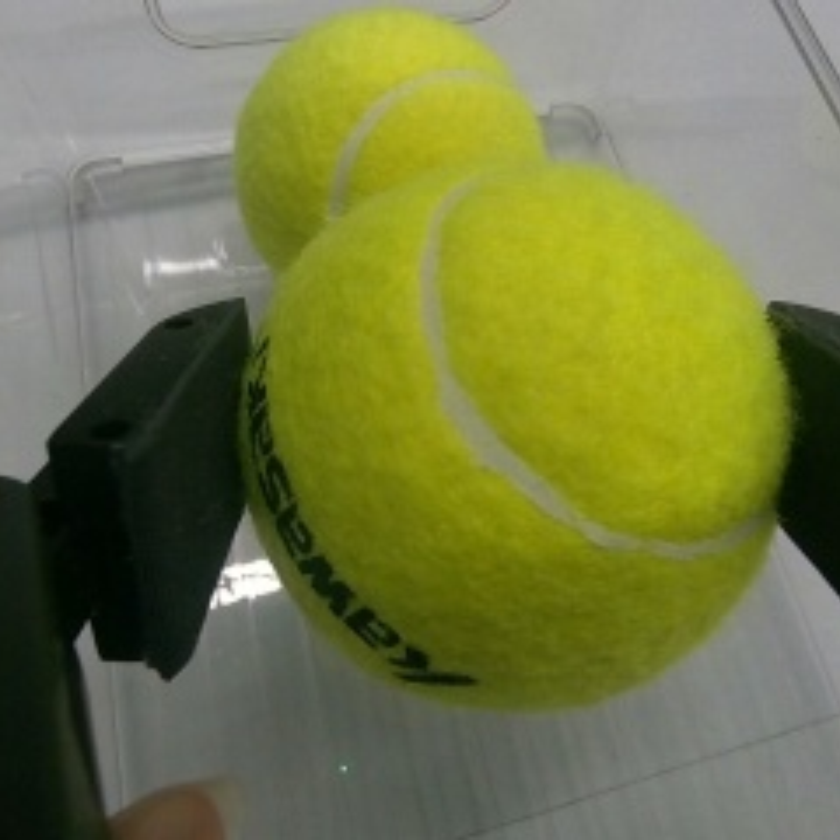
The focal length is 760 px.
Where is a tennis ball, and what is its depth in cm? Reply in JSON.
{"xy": [512, 428], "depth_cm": 7.6}
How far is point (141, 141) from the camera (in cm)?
21.1
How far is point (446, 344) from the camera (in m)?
0.078
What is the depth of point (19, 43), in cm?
21.9
